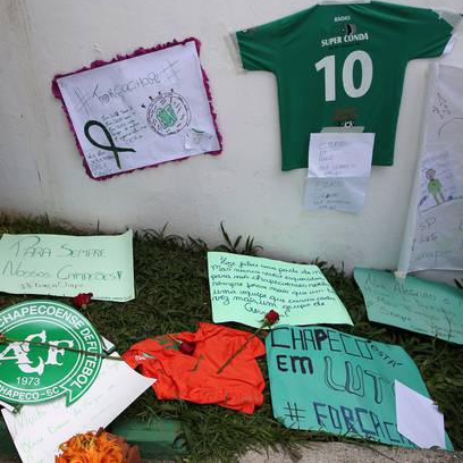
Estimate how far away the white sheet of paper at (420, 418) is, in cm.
196.0
